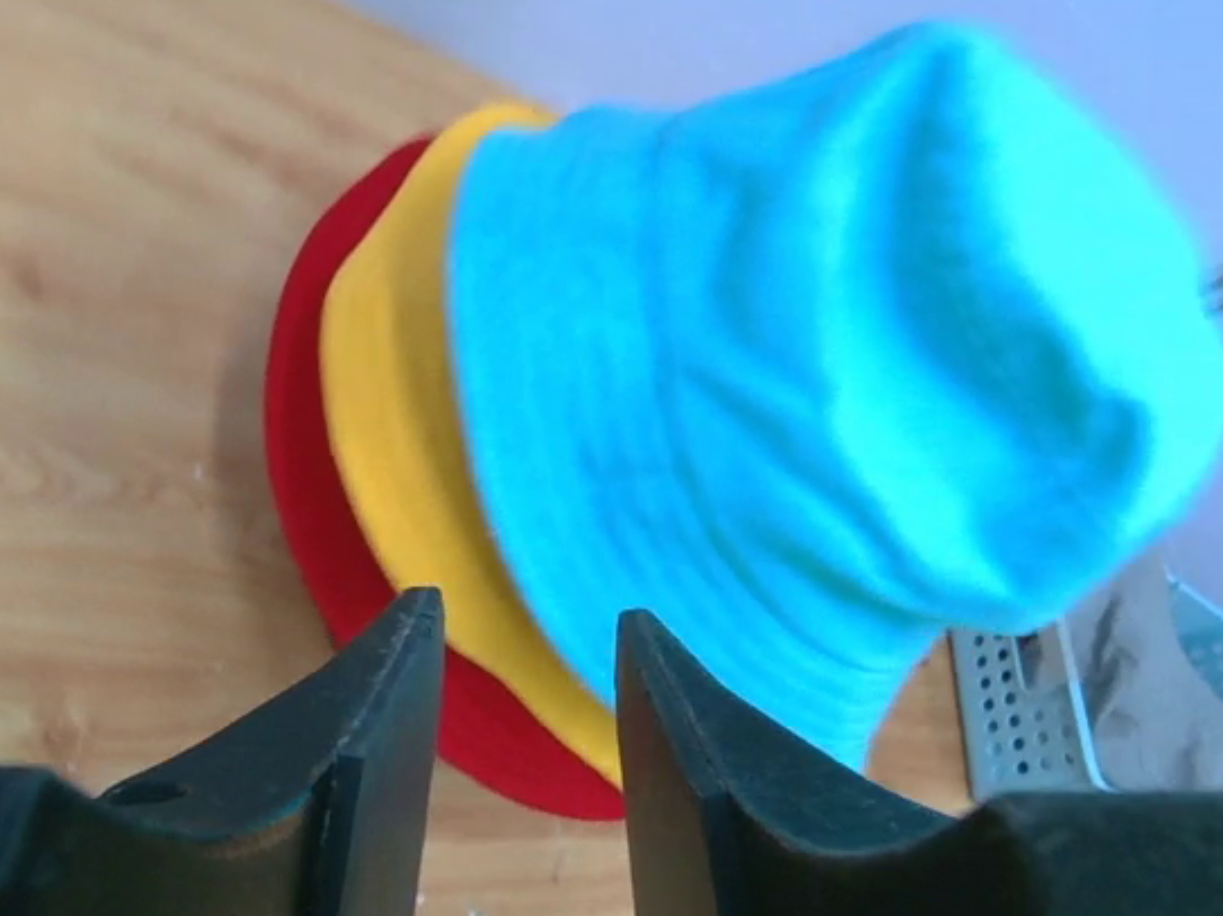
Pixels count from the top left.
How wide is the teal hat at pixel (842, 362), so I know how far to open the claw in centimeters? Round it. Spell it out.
Seventeen centimetres
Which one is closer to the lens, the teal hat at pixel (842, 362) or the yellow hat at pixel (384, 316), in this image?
The teal hat
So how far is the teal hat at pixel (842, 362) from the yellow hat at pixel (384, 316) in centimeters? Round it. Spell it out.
Eleven centimetres
